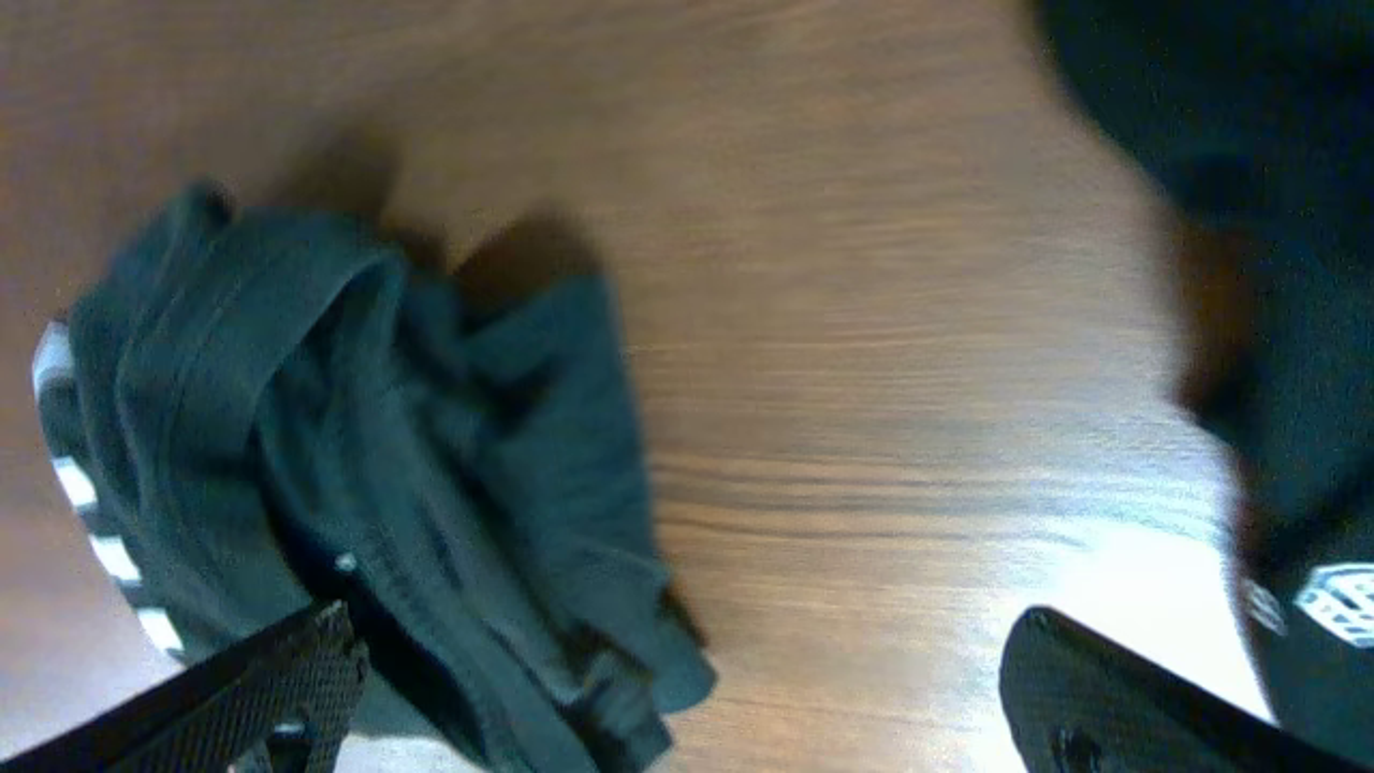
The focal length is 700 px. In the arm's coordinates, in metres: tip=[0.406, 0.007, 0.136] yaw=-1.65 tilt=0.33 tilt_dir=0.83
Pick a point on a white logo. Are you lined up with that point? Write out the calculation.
White logo: pixel (1334, 600)
Going straight down, the gripper lands at: (798, 393)
Offset right in the image ≈ 0.148 m
Offset up in the image ≈ -0.043 m
Image right, in the arm's axes = (cos(yaw), sin(yaw)) = (cos(-1.65), sin(-1.65)) = (-0.079, -0.997)
Image up, in the arm's axes = (-sin(yaw), cos(yaw)) = (0.997, -0.079)
Move = offset right × image right + offset up × image up = 0.148 × (-0.079, -0.997) + (-0.043) × (0.997, -0.079) = (-0.055, -0.144) m
Target = tip + move = (0.406, 0.007) + (-0.055, -0.144) = (0.351, -0.137) m
Distance to move = √((-0.055)² + (-0.144)²) = 0.154 m
Lined up (within 0.02 m)? 0.154 ≥ 0.02, so no
